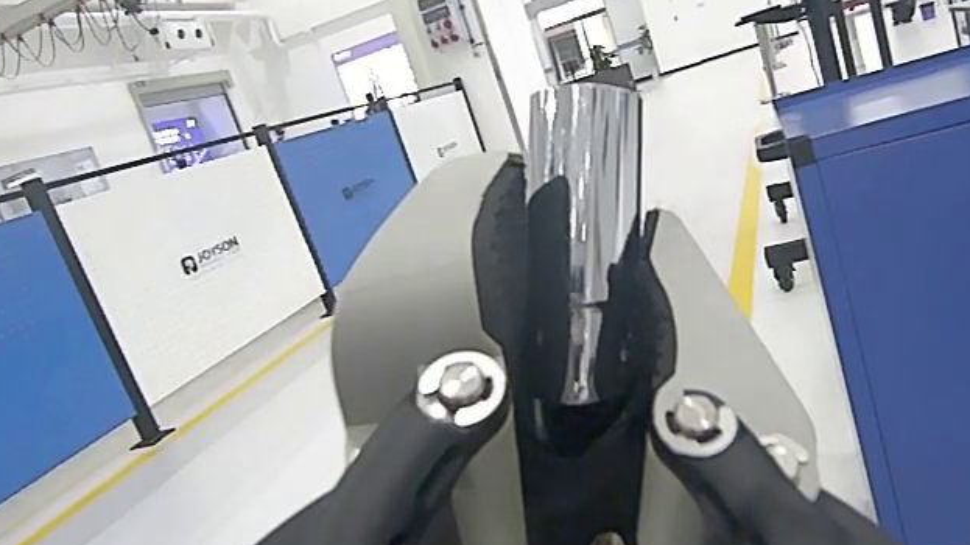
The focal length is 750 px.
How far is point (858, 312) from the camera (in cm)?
99.3
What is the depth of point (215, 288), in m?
3.66
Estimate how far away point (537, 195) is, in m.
0.12
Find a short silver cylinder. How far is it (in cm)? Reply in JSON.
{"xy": [584, 134], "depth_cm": 11.7}
